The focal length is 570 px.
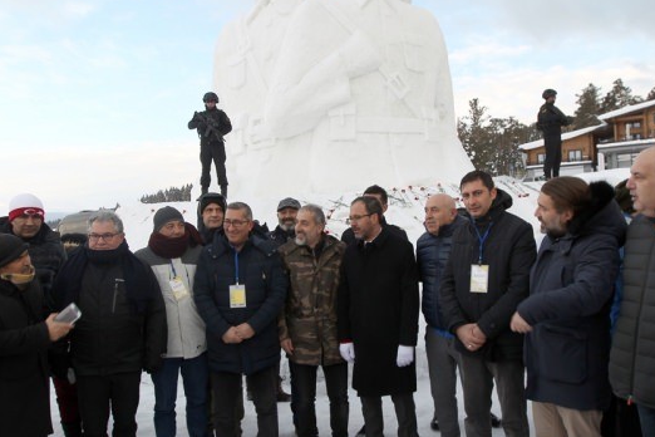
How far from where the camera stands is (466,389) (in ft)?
12.5

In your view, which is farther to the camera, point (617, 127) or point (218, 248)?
point (617, 127)

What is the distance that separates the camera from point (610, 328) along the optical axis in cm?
313

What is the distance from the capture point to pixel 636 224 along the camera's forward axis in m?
2.93

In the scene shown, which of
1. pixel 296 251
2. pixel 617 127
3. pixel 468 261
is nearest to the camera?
pixel 468 261

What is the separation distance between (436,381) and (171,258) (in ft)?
7.24

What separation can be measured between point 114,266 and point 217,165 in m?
7.54

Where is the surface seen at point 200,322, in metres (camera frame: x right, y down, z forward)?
(-0.98, 0.80, 4.42)

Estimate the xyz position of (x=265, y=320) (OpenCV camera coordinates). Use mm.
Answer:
(-457, 755, 4218)

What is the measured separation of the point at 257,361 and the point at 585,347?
2303 mm

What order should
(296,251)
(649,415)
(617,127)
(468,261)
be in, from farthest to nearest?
(617,127) → (296,251) → (468,261) → (649,415)

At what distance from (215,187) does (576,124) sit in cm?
4195

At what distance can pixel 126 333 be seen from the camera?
13.0 feet

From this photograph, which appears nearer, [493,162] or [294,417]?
[294,417]

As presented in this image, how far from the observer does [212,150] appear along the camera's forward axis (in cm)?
1109

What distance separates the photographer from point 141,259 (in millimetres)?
4377

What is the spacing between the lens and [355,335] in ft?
13.7

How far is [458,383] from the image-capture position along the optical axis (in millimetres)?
6811

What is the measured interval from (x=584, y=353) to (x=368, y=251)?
165cm

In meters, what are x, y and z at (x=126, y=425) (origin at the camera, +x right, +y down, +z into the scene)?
(-1.41, 1.45, 4.04)

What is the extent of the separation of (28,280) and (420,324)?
16.1ft

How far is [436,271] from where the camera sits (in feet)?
13.8
